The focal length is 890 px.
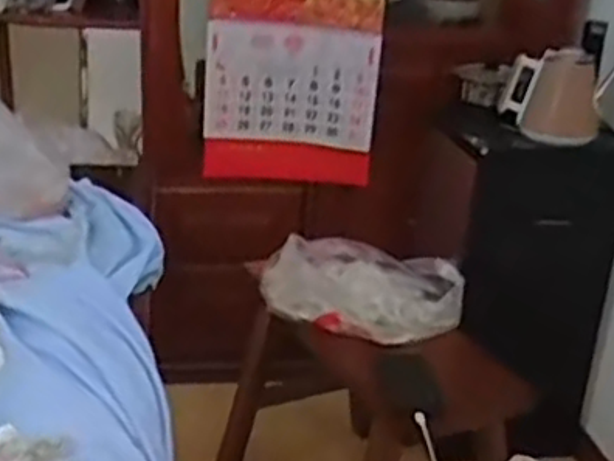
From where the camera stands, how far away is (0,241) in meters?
1.148

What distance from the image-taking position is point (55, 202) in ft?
4.077

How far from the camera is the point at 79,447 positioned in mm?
724

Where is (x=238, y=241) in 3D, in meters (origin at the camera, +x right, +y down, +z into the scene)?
(-0.160, 0.025, 2.063)

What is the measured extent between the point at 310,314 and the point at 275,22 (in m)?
0.660

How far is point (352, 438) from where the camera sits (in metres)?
1.925

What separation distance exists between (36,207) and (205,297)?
35.51 inches

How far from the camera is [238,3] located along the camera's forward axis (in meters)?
1.840

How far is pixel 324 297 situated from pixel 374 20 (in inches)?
23.25

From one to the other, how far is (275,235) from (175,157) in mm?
286

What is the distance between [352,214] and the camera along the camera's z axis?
6.554 ft

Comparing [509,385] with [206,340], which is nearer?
[509,385]

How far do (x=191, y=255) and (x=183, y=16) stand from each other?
542mm

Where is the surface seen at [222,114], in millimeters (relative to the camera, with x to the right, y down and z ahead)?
(-182, -250, 1918)

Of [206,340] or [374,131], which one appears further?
[206,340]

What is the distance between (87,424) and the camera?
776 millimetres

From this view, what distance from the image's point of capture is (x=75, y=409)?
794 mm

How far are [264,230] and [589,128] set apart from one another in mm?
741

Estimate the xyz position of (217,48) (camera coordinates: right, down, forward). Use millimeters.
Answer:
(-182, -371, 1823)

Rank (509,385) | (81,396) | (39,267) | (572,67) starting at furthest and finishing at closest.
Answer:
(572,67) > (509,385) > (39,267) > (81,396)

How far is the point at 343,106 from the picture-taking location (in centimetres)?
185.6

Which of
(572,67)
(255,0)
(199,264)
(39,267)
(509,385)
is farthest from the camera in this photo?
(199,264)

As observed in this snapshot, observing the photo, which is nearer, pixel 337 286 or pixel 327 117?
pixel 337 286
